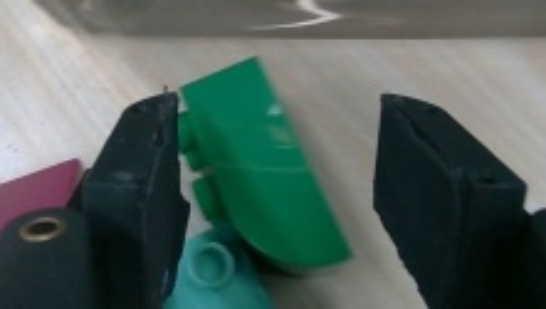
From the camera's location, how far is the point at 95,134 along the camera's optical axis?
0.15 metres

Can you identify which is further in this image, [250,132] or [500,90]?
[500,90]

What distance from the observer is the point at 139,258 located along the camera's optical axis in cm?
7.2

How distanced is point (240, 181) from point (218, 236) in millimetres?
15

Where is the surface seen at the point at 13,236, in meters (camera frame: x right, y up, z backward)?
(-0.032, -0.010, -0.065)

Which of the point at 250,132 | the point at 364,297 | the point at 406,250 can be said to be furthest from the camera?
the point at 364,297

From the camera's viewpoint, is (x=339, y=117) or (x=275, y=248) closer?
(x=275, y=248)

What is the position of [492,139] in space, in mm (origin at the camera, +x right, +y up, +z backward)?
(58, 4, -146)

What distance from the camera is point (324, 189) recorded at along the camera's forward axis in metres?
0.14

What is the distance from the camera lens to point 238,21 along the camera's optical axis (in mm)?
154

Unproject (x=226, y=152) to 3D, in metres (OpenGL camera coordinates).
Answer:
(-0.010, 0.001, -0.114)

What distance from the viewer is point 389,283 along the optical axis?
0.448 ft

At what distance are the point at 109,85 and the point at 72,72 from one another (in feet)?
0.04

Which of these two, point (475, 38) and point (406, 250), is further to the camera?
point (475, 38)

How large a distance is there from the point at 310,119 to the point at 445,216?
3.01 inches

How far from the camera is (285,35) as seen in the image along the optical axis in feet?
0.51

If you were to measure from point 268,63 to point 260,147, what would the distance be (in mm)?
47

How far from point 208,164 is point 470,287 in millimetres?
57

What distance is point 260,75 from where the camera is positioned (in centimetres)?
11.9

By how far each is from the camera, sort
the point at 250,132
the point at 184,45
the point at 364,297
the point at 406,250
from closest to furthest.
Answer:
the point at 406,250 → the point at 250,132 → the point at 364,297 → the point at 184,45

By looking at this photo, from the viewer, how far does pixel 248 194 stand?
0.11 meters

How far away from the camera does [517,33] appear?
0.506 ft
